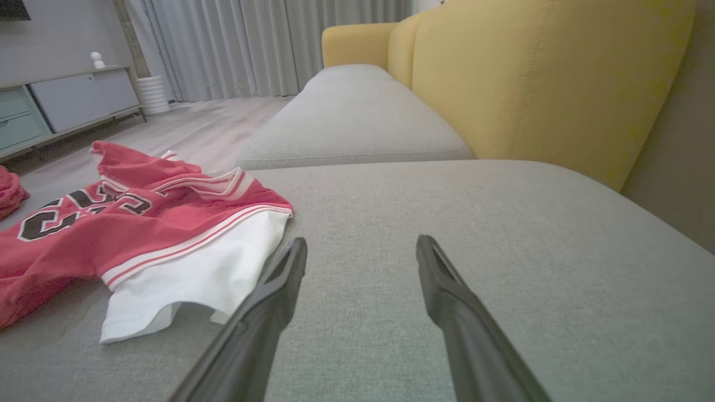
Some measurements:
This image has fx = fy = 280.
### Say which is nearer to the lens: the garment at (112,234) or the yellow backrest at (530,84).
The garment.

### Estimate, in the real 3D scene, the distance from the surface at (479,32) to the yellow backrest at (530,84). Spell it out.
Twenty-four centimetres.

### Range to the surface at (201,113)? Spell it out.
Two hundred seventy-nine centimetres.

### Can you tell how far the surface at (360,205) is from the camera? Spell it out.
Thirty-one centimetres.

